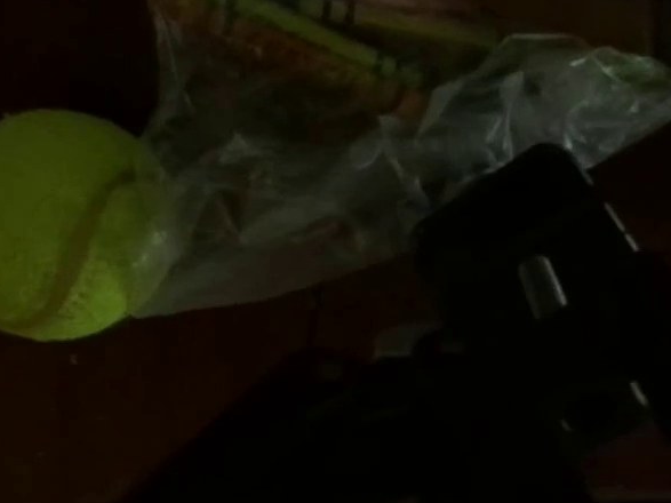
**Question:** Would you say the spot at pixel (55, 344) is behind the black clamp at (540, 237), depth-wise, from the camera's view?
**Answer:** Yes

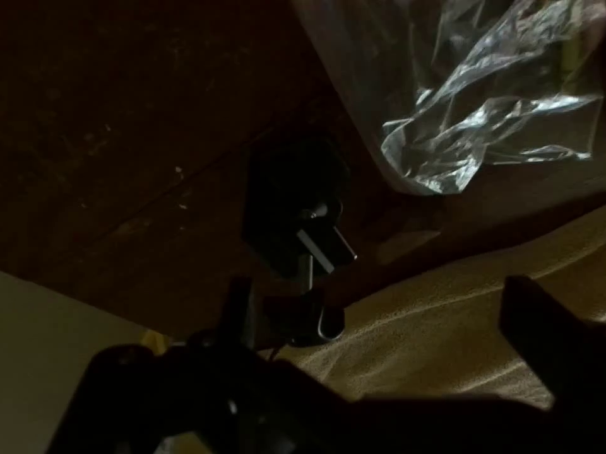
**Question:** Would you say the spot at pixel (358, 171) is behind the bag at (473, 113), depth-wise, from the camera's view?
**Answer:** Yes

